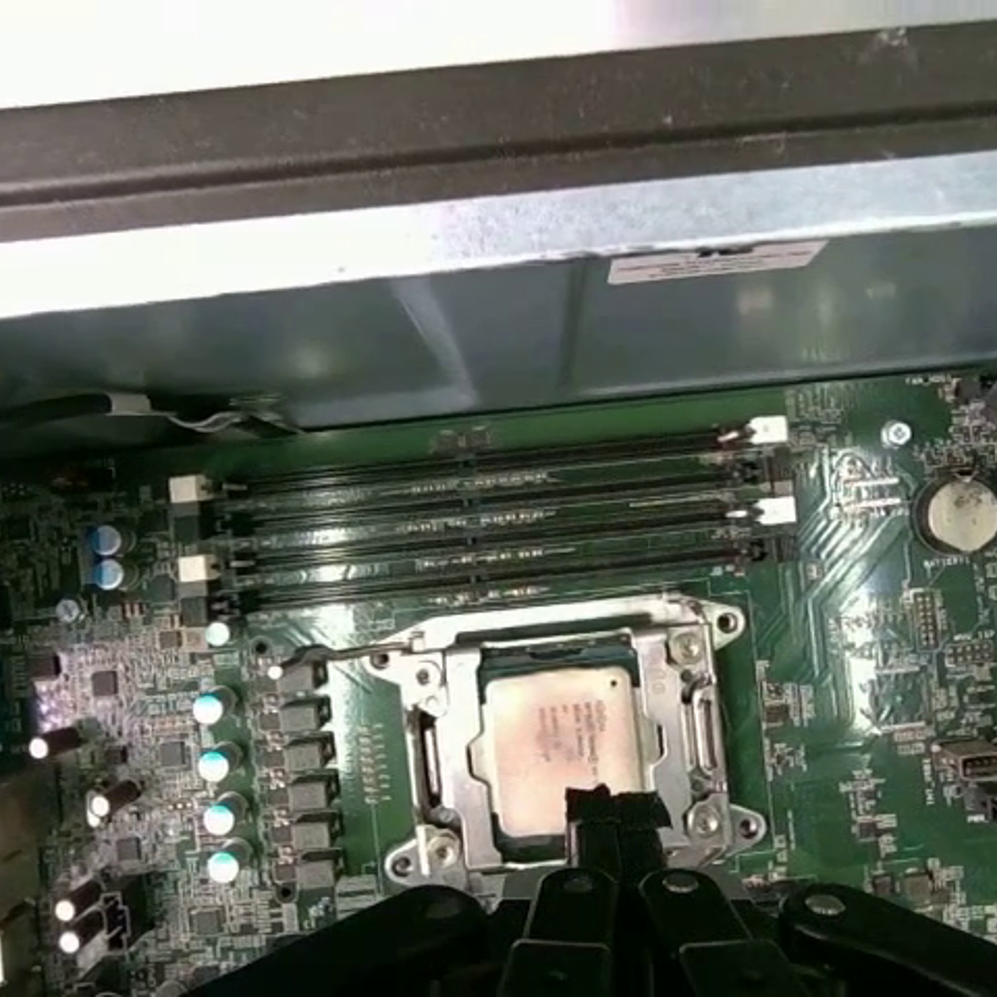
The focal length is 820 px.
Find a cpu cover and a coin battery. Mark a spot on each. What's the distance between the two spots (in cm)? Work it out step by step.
Cpu cover: pixel (443, 738), depth ≈ 21.5 cm
Coin battery: pixel (952, 512), depth ≈ 22.0 cm
Gap in the image plane ≈ 14.8 cm
Depth gap = 22.0 - 21.5 = 0.5 cm
Distance = √(gap in the image plane² + depth gap²) = √(14.8² + 0.5²) = 14.8 cm
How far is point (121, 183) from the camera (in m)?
0.073
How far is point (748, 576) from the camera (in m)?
0.224
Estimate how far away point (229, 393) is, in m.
0.188
